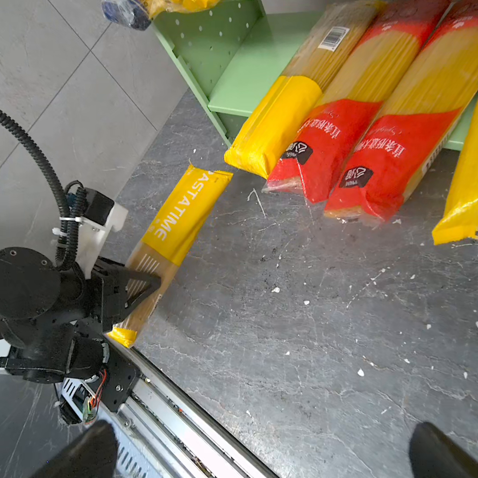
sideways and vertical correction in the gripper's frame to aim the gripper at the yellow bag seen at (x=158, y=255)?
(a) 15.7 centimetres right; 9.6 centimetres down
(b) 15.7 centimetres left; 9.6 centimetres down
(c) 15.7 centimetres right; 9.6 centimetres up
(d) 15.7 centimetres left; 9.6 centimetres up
(b) 15.7 centimetres left; 9.6 centimetres down
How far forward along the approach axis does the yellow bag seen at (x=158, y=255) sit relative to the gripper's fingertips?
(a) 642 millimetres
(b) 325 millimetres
(b) 325 millimetres
